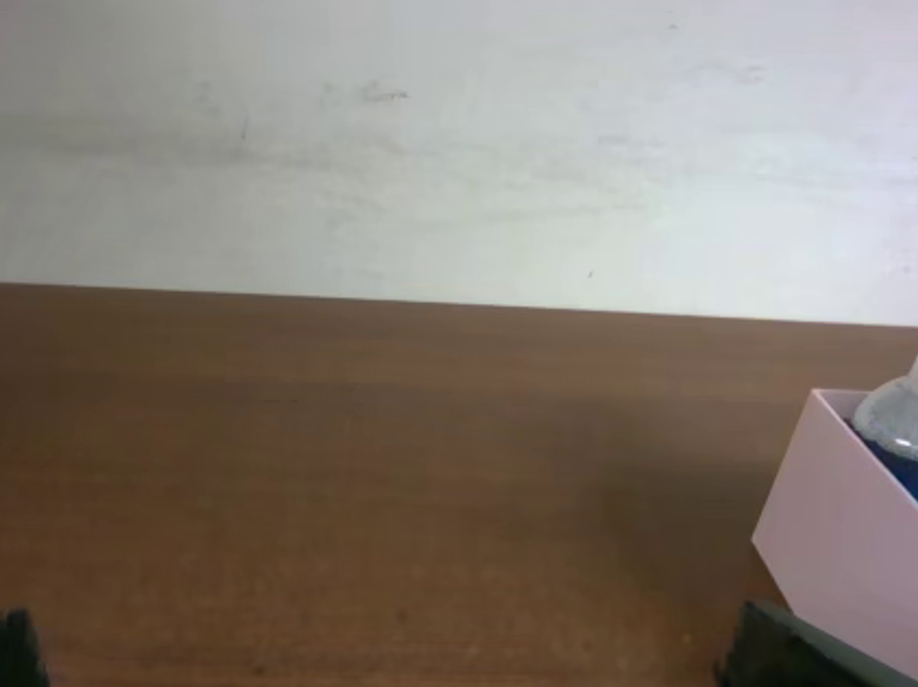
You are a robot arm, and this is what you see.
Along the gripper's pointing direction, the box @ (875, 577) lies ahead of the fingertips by 14.2 centimeters.
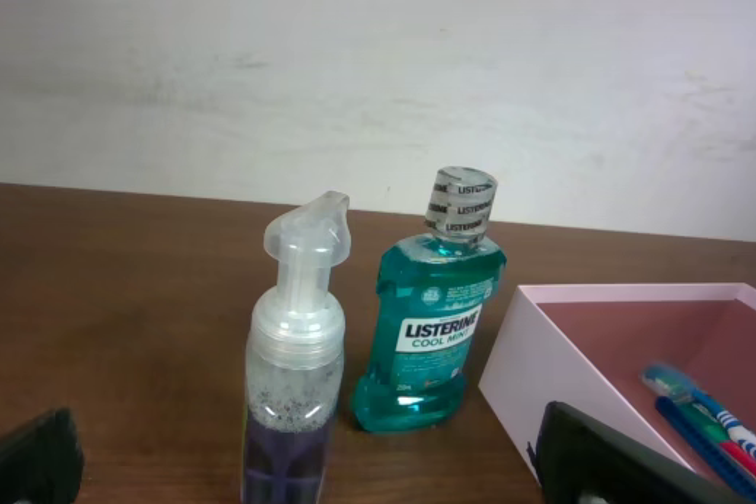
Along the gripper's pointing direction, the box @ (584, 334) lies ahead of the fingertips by 20.4 centimeters.
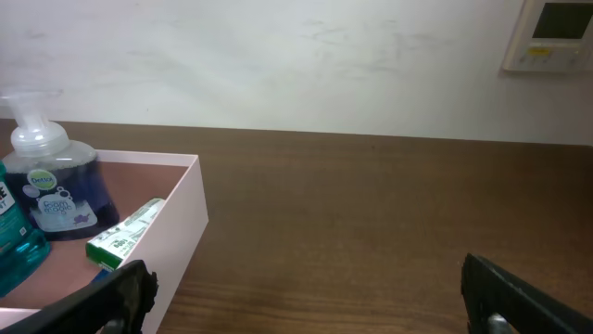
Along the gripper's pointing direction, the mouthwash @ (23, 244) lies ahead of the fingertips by 15.6 centimeters.
